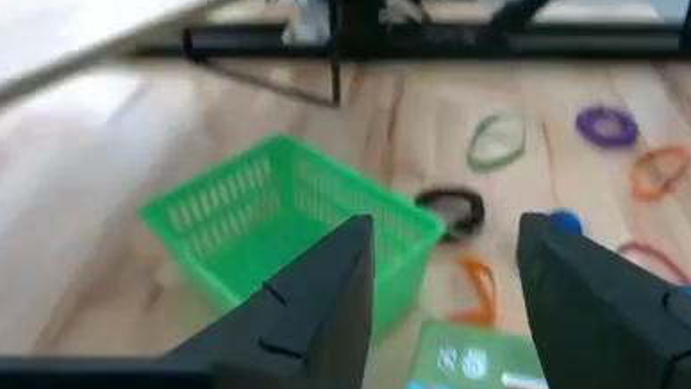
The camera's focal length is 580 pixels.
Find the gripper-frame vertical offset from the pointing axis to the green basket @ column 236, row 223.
13.3 cm down
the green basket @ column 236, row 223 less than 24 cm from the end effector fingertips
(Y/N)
N
